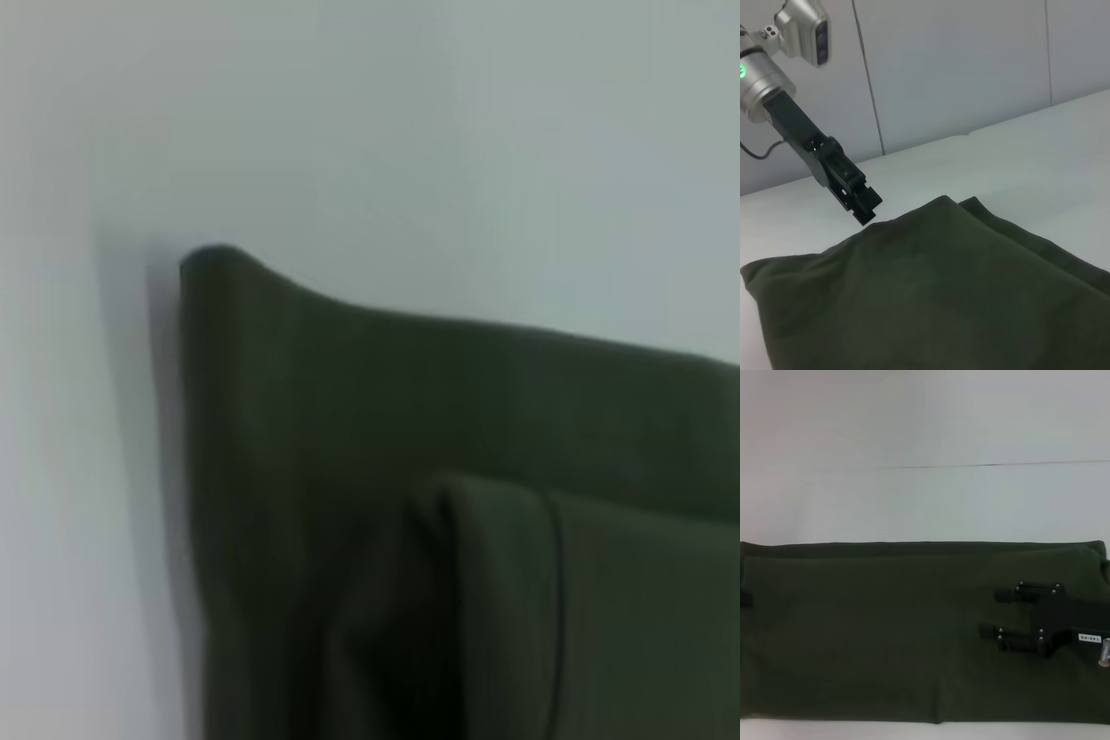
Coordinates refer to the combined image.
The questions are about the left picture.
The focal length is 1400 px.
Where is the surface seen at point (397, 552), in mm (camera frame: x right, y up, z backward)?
(5, -31, -238)

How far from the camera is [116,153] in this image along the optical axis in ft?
0.812

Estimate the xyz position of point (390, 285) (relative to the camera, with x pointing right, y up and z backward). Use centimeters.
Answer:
(0.4, 1.7, -27.6)

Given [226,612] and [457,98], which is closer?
[226,612]

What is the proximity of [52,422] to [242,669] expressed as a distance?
0.049 m

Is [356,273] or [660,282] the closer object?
[356,273]

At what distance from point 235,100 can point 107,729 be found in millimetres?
124

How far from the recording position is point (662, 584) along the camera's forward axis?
27.8 centimetres

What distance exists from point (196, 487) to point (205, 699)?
3.5 cm

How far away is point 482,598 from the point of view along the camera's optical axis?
24.1 cm

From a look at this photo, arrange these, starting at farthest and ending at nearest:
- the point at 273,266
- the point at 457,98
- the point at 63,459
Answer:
the point at 457,98 → the point at 273,266 → the point at 63,459

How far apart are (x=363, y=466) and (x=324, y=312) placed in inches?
1.18

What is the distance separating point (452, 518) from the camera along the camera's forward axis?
24.0 cm

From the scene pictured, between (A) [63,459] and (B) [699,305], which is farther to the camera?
(B) [699,305]

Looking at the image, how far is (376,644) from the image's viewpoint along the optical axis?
0.233 metres

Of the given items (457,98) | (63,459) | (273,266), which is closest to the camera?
(63,459)

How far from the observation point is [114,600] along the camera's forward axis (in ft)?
0.701

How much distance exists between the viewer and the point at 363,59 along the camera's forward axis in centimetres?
29.6

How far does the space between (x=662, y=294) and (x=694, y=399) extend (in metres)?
0.028

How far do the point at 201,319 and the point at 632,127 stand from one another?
148 millimetres

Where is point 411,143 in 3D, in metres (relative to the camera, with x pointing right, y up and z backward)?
(0.009, 0.047, -0.295)

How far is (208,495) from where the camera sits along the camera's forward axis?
229 mm

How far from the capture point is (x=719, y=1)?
391mm
